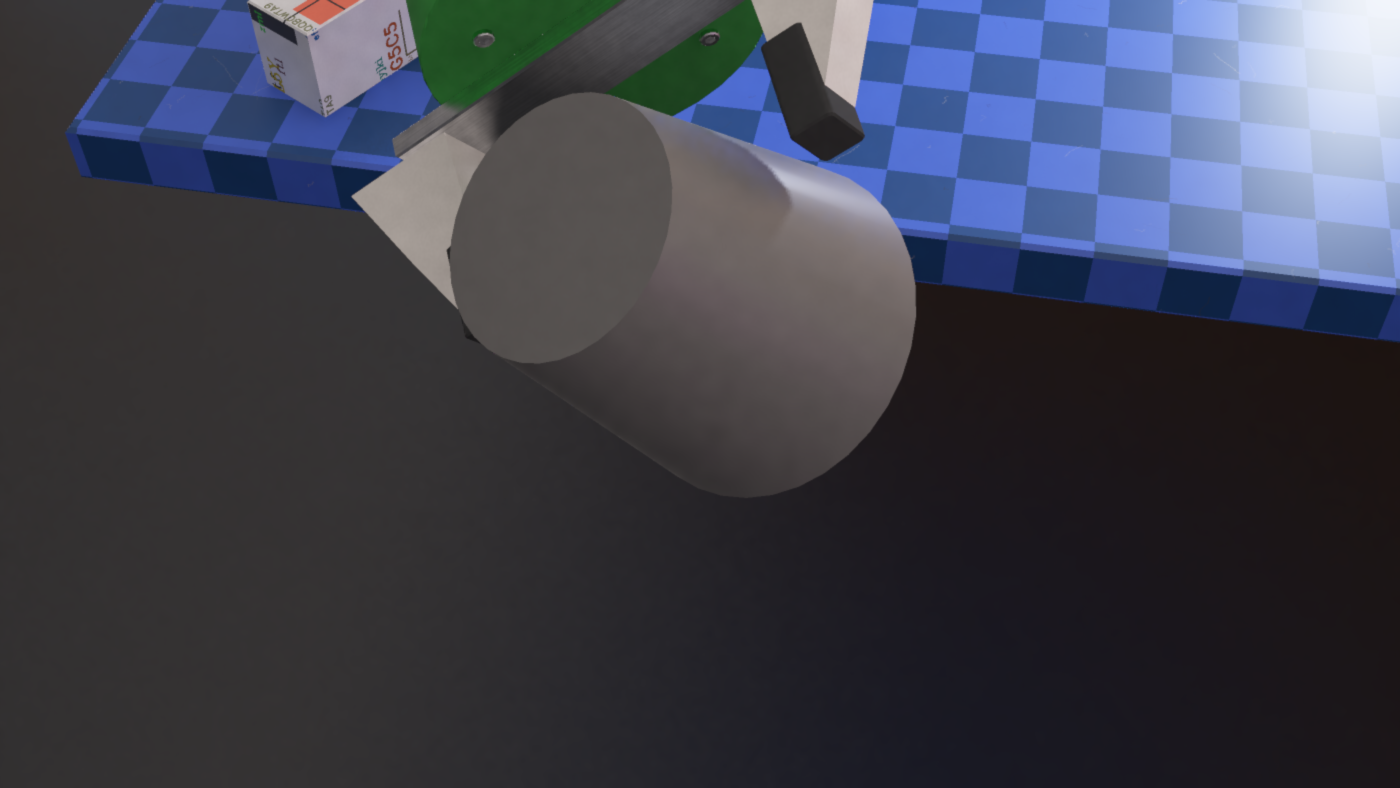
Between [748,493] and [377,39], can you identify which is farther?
[377,39]

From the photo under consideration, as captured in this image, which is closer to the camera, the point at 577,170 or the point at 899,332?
the point at 577,170

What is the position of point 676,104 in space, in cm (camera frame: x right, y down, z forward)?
(-0.6, -7.3, 43.1)

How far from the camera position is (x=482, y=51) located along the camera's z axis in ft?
1.293

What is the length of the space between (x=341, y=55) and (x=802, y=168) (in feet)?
1.430

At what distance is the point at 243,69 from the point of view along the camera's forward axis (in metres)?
0.794

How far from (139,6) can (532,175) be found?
2164mm

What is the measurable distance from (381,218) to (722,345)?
115 millimetres

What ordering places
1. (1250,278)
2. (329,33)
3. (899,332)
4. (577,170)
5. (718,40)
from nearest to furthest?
(577,170)
(899,332)
(718,40)
(1250,278)
(329,33)

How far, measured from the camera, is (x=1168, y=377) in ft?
6.063

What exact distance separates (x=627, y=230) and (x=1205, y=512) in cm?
149.9

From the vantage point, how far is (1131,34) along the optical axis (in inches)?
31.60

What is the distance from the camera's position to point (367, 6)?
75.5cm

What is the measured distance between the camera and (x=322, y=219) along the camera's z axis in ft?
6.675

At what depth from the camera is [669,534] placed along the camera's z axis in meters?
1.715

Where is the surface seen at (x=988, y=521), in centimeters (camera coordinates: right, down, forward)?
(29.0, 12.8, 172.1)

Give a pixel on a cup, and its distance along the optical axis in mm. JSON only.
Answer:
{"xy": [686, 290], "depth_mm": 329}

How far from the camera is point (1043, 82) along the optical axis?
779 mm
